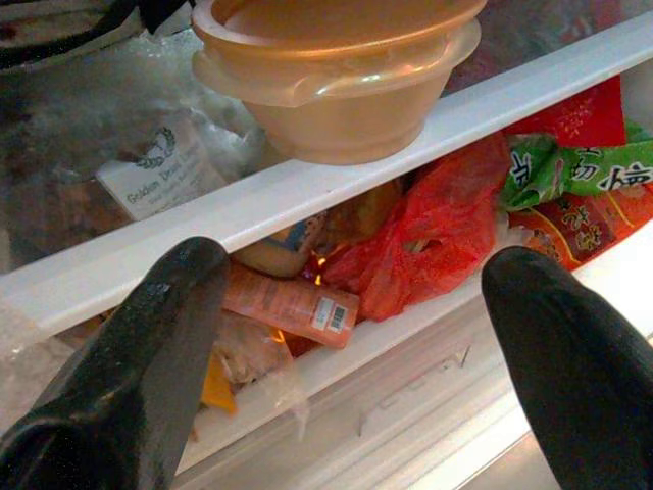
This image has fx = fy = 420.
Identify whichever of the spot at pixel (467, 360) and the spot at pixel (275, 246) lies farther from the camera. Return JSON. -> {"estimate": "spot at pixel (467, 360)"}
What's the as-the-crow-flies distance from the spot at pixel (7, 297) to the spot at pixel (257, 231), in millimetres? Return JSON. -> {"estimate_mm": 100}
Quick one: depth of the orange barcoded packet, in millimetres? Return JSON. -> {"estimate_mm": 353}
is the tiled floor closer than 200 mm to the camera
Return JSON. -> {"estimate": null}
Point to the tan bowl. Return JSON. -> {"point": [337, 71]}
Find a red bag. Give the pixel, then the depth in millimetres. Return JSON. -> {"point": [418, 246], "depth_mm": 361}
